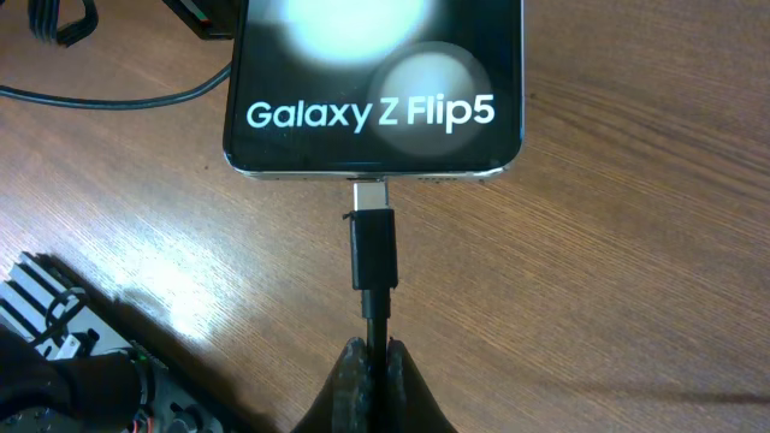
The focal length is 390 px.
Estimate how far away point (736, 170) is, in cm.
26.7
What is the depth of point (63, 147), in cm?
44.3
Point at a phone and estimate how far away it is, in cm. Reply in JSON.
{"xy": [378, 82], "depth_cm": 8.4}
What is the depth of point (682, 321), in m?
0.256
